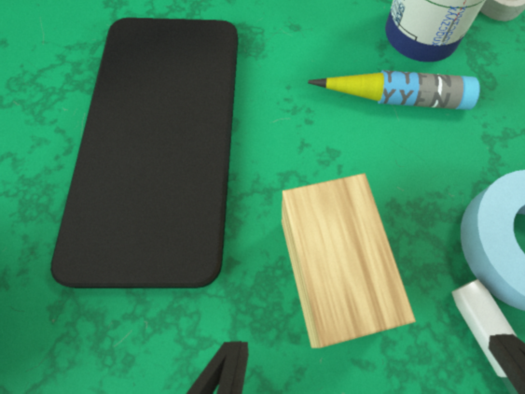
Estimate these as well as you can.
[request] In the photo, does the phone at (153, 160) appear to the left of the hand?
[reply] yes
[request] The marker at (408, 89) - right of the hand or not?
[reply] yes
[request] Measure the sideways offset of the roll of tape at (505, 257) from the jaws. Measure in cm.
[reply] 7.3 cm to the right
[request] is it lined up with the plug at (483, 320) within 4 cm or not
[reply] no
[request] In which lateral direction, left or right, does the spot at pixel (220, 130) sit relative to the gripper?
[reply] left
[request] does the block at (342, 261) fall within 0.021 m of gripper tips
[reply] no
